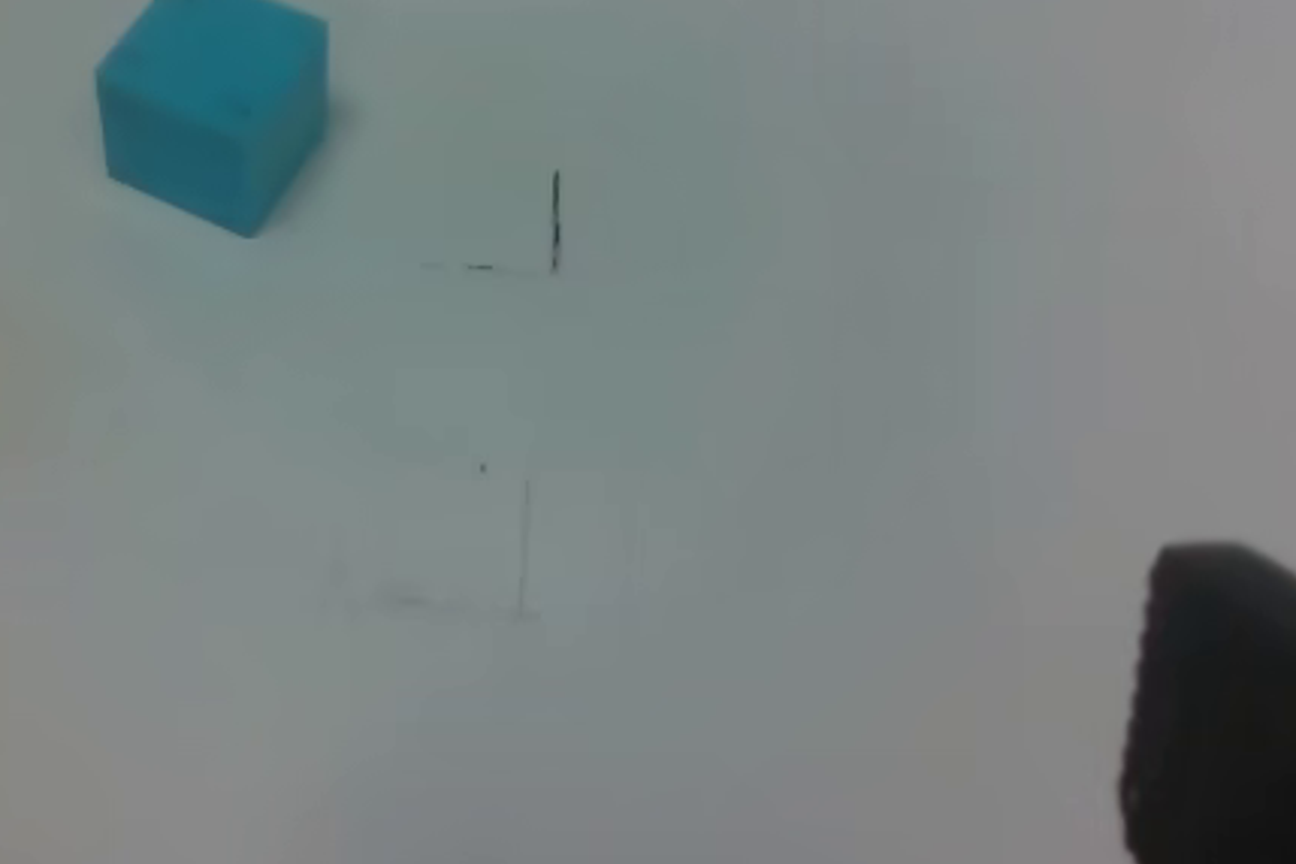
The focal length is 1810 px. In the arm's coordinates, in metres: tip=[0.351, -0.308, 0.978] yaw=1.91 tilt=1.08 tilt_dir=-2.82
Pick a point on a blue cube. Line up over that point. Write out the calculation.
Blue cube: pixel (219, 77)
Where the gripper would land: below the picture
Gap right in the picture ~ -0.035 m
Gap up in the picture ~ 0.236 m
Picture right, in the arm's axes = (cos(yaw), sin(yaw)) = (cos(1.91), sin(1.91)) = (-0.333, 0.943)
Picture up, in the arm's axes = (-sin(yaw), cos(yaw)) = (-0.943, -0.333)
Move = gap right * picture right + gap up * picture up = -0.035 * (-0.333, 0.943) + 0.236 * (-0.943, -0.333) = (-0.211, -0.112) m
Target = tip + move = (0.351, -0.308) + (-0.211, -0.112) = (0.140, -0.420) m
Distance to move = sqrt((-0.211)**2 + (-0.112)**2) = 0.239 m
Lined up already (within 0.02 m)? 0.239 >= 0.02, so no
